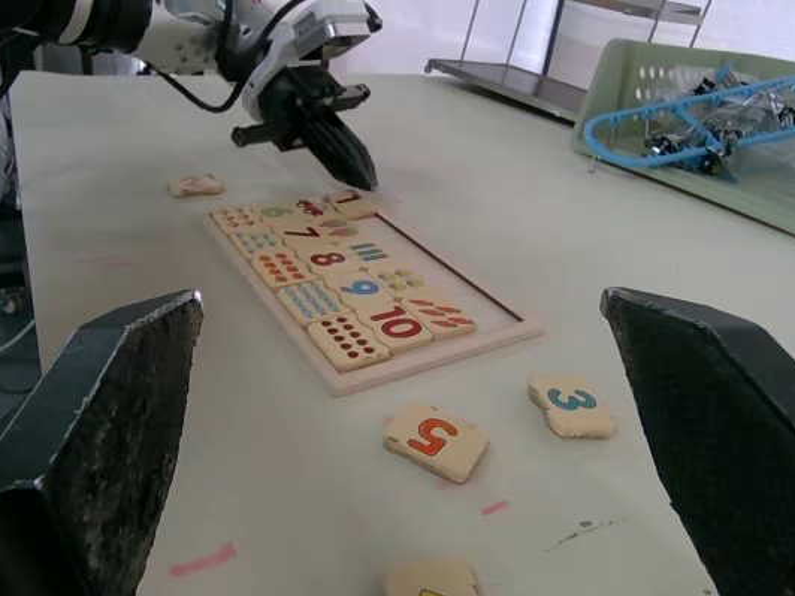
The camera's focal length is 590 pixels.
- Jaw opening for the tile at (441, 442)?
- 3.6 cm
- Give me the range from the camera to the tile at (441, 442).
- 22.2 cm
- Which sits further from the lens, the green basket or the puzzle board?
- the green basket
